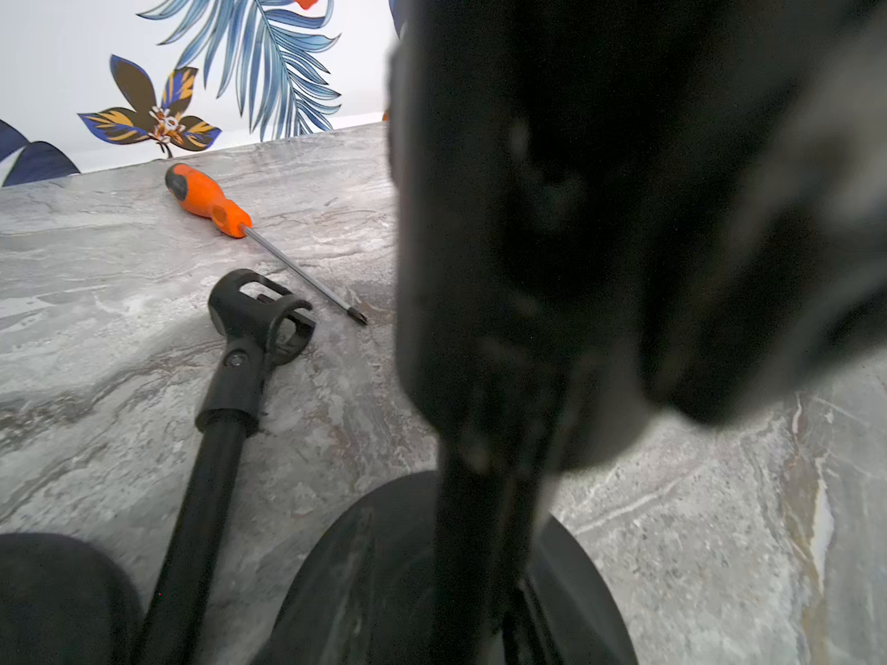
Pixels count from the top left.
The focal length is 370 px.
I need the orange-handled screwdriver at pixel (195, 190) at the round black base disc at pixel (332, 613). Do I move it left or right in the picture?

Right

The round black base disc at pixel (332, 613) doesn't move. Which direction in the frame, up or down, does the orange-handled screwdriver at pixel (195, 190) have to travel to reach it?

Down

To end up at the orange-handled screwdriver at pixel (195, 190), does the round black base disc at pixel (332, 613) have to move farther from the camera or closer to it?

Farther

